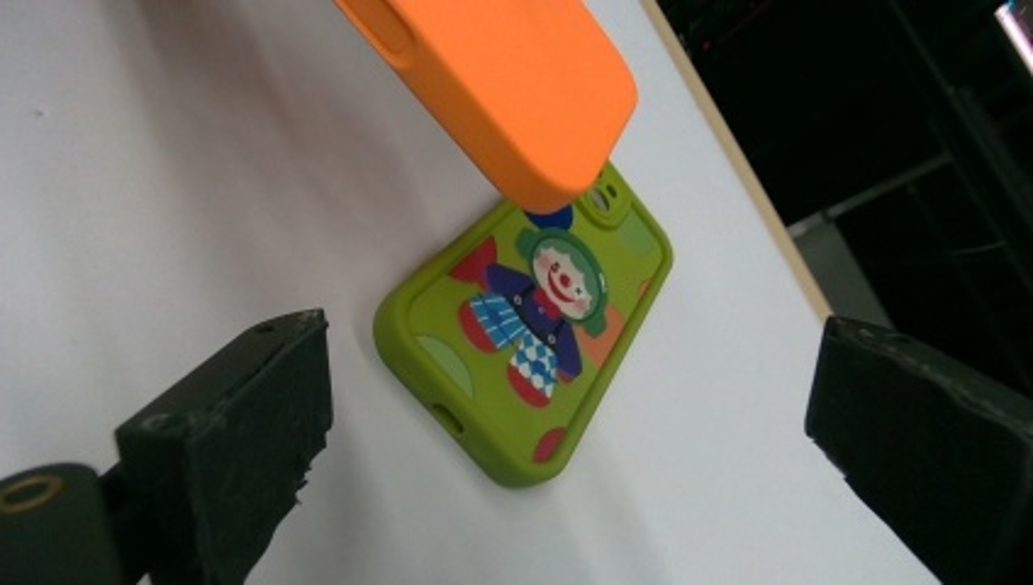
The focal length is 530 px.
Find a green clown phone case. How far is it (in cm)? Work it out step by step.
Pixel: (507, 325)
Edges: (469, 229), (606, 391)
Size in pixels = √((606 − 469)² + (391 − 229)²) = 212 px
Physical size ≈ 7.4 cm
Depth = focal length × physical size ÷ size in pixels = 530 × 7.4 ÷ 212 = 18.5 cm
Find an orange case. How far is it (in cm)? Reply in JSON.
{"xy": [510, 67], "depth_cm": 10.8}
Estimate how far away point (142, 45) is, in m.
0.146
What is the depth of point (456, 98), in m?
0.100
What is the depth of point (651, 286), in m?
0.232
